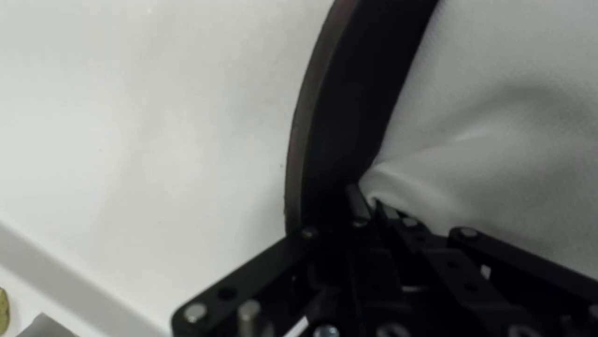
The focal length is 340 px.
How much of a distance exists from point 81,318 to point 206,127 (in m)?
0.152

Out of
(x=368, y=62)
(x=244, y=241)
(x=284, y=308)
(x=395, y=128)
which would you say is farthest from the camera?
(x=244, y=241)

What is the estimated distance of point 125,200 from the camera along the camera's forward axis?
213 millimetres

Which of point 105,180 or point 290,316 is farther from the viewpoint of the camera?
point 105,180

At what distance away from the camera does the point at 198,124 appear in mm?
191

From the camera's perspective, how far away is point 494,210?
0.157 meters

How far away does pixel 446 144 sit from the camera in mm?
159

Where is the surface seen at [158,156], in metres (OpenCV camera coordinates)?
(-0.082, -0.008, 0.200)

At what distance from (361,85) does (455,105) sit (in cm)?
4.7

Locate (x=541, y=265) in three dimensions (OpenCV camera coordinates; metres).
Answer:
(0.075, 0.030, 0.107)

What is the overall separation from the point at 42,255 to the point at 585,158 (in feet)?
1.035

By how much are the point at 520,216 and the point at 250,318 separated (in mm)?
136

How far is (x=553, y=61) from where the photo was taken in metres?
0.148

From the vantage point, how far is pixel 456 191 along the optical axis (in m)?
0.156

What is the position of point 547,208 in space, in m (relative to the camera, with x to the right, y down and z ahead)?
(0.114, 0.018, 0.156)

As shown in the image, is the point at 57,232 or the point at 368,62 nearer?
the point at 368,62

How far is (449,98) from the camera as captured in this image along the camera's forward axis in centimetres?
15.8

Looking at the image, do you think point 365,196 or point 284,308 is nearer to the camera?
point 284,308

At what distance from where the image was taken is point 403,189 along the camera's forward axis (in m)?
0.156

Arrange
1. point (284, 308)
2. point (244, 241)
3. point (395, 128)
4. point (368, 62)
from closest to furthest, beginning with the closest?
1. point (284, 308)
2. point (368, 62)
3. point (395, 128)
4. point (244, 241)

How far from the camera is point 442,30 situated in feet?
0.505

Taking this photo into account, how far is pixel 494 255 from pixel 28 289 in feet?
0.864

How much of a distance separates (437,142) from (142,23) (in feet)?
0.531
